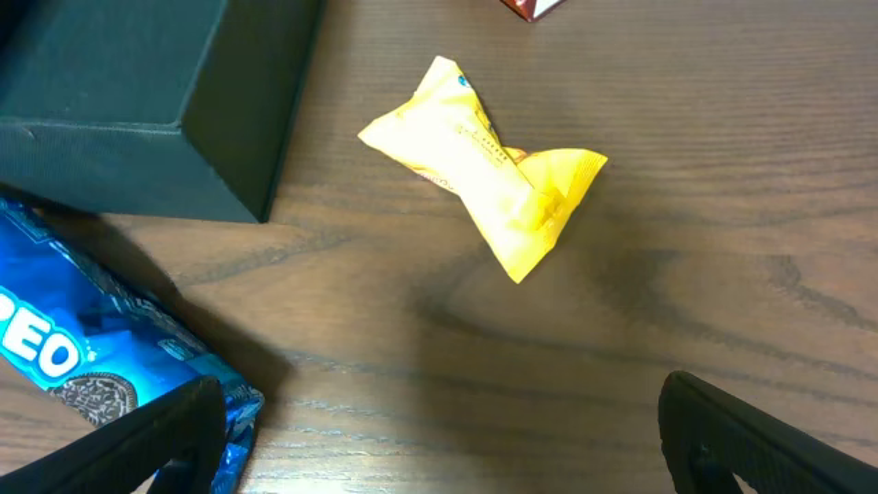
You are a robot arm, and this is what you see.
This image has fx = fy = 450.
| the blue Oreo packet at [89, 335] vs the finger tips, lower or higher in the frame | higher |
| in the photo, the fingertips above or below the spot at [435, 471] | above |
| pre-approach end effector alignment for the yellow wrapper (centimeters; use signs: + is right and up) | [+3, +1] |
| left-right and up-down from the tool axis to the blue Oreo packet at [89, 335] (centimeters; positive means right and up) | [-13, -3] |
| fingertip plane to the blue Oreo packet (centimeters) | 6 |
